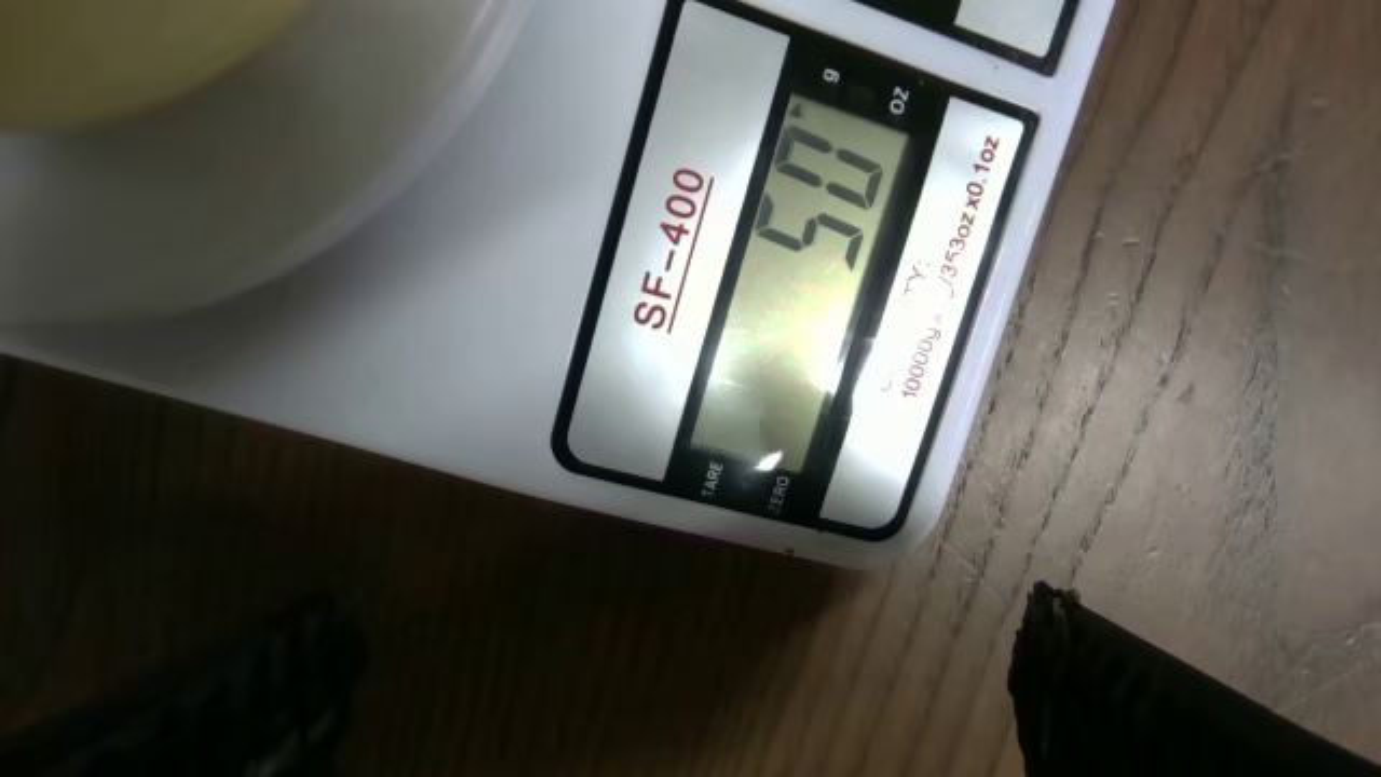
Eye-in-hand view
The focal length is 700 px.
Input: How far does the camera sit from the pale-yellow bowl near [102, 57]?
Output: Roughly 0.074 m.
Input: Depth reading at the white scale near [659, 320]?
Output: Roughly 0.099 m from the viewpoint.
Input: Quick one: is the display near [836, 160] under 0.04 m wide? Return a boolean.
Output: true
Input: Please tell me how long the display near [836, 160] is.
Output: Somewhere around 0.052 m.
